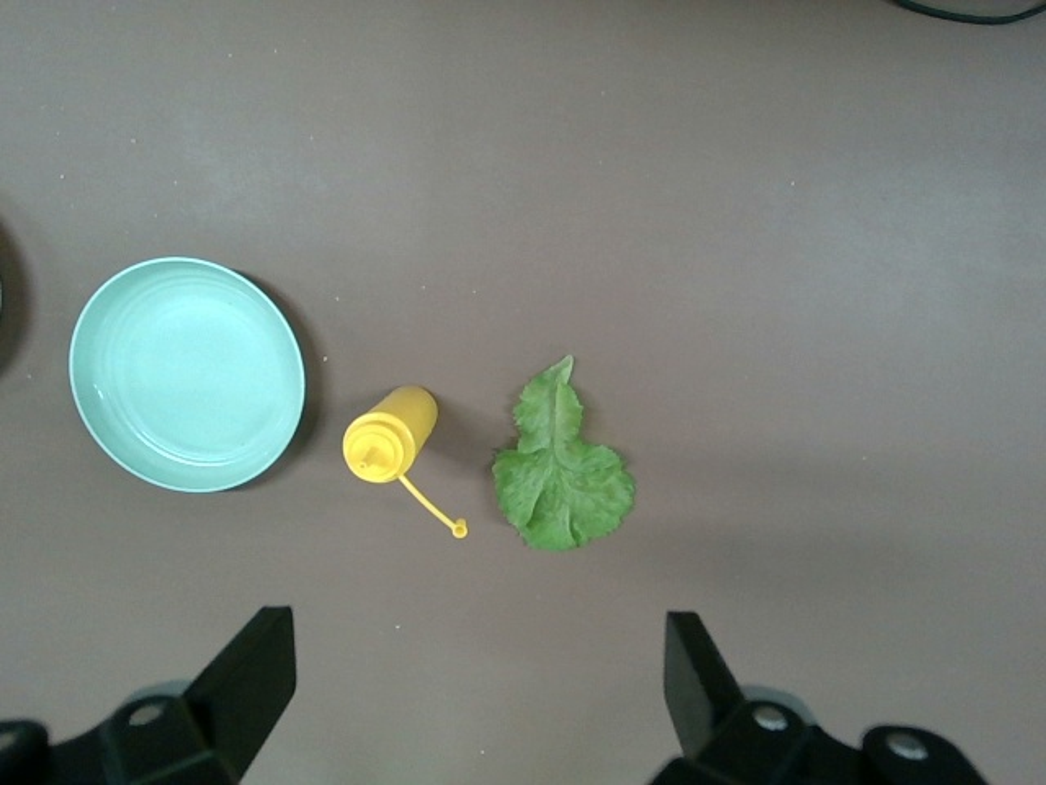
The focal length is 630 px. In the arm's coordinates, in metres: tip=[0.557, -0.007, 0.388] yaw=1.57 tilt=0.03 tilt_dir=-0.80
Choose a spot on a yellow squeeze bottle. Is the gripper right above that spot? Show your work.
Yellow squeeze bottle: at (383, 442)
Going straight down, the gripper lands at: (519, 403)
Offset right in the image ~ -0.083 m
Offset up in the image ~ -0.002 m
Image right, in the arm's axes = (cos(yaw), sin(yaw)) = (cos(1.57), sin(1.57)) = (0.001, 1.000)
Image up, in the arm's axes = (-sin(yaw), cos(yaw)) = (-1.000, 0.001)
Move = offset right * image right + offset up * image up = -0.083 * (0.001, 1.000) + (-0.002) * (-1.000, 0.001) = (0.002, -0.083) m
Target = tip + move = (0.557, -0.007) + (0.002, -0.083) = (0.559, -0.090) m
Distance to move = sqrt(0.002**2 + (-0.083)**2) = 0.083 m
Lined up (within 0.02 m)? 0.083 >= 0.02, so no
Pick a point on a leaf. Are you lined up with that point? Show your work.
Leaf: at (564, 489)
Going straight down, the gripper lands at: (519, 403)
Offset right in the image ~ 0.038 m
Offset up in the image ~ -0.075 m
Image right, in the arm's axes = (cos(yaw), sin(yaw)) = (cos(1.57), sin(1.57)) = (0.001, 1.000)
Image up, in the arm's axes = (-sin(yaw), cos(yaw)) = (-1.000, 0.001)
Move = offset right * image right + offset up * image up = 0.038 * (0.001, 1.000) + (-0.075) * (-1.000, 0.001) = (0.075, 0.038) m
Target = tip + move = (0.557, -0.007) + (0.075, 0.038) = (0.632, 0.031) m
Distance to move = sqrt(0.075**2 + 0.038**2) = 0.084 m
Lined up (within 0.02 m)? 0.084 >= 0.02, so no
